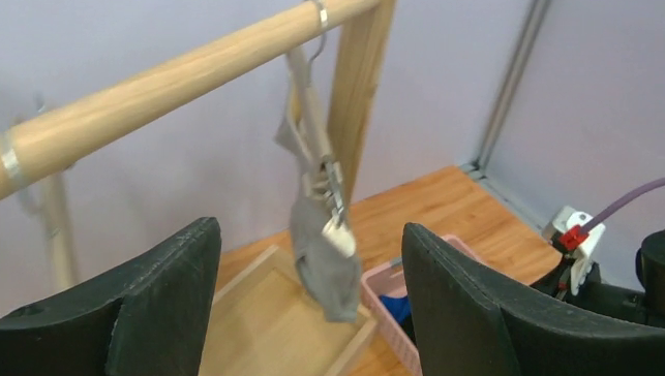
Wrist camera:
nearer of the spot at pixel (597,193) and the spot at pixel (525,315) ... The spot at pixel (525,315)
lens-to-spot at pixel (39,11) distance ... 45.3 cm
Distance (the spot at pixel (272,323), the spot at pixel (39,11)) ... 55.9 cm
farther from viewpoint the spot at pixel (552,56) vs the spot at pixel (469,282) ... The spot at pixel (552,56)
